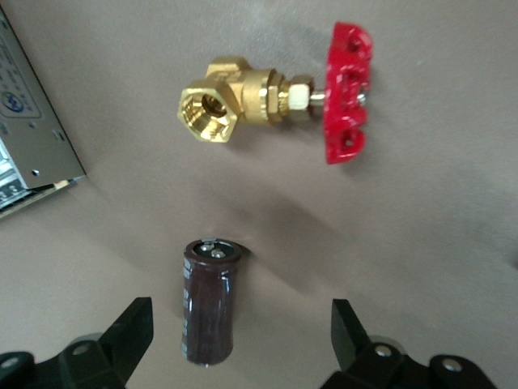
Estimate the left/right move needed to align the gripper with the dark electrolytic capacitor at [211, 259].
left: 15 millimeters

In the wrist-mounted camera's picture, how far above or below the tool's aim does the red-handled brass valve at [236, 93] appear?
up: 107 millimeters

